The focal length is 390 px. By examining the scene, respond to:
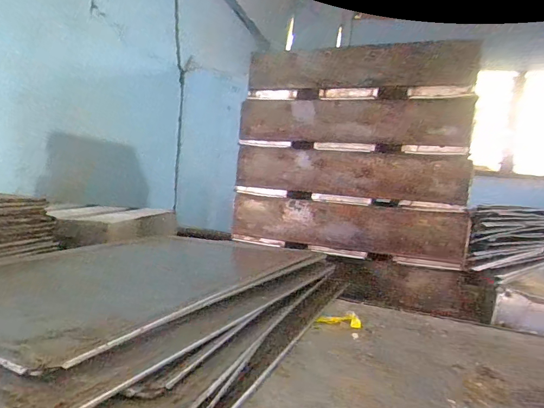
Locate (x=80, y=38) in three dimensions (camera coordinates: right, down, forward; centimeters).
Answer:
(-58.8, -50.7, 115.7)

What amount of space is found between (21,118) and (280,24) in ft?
4.37

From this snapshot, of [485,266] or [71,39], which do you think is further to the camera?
[71,39]

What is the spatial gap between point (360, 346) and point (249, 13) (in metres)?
1.74

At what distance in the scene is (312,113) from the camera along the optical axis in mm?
704

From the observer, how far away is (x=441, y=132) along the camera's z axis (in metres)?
0.65

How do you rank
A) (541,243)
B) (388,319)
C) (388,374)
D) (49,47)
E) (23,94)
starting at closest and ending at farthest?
(388,374) → (388,319) → (541,243) → (23,94) → (49,47)

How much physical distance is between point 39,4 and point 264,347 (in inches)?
43.02

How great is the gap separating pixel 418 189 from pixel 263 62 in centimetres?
37.3

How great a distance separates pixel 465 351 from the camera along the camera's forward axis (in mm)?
390

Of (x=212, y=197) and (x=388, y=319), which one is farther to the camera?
(x=212, y=197)

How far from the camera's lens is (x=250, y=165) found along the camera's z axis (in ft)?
2.41

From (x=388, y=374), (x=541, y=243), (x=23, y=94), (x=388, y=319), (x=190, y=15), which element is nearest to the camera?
(x=388, y=374)

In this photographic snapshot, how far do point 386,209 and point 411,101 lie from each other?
0.18 metres

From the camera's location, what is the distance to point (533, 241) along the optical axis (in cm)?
61.6

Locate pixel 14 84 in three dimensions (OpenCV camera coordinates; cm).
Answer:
(-62.4, -28.9, 90.7)

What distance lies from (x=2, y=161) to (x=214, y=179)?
0.92 metres

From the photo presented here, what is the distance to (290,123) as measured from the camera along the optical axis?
715 mm

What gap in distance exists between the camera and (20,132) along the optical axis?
94.0cm

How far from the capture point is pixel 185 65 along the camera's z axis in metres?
1.73

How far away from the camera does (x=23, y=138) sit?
3.112 ft

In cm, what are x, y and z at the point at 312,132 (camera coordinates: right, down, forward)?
(7.2, -12.9, 70.5)

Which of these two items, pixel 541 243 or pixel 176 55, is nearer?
pixel 541 243
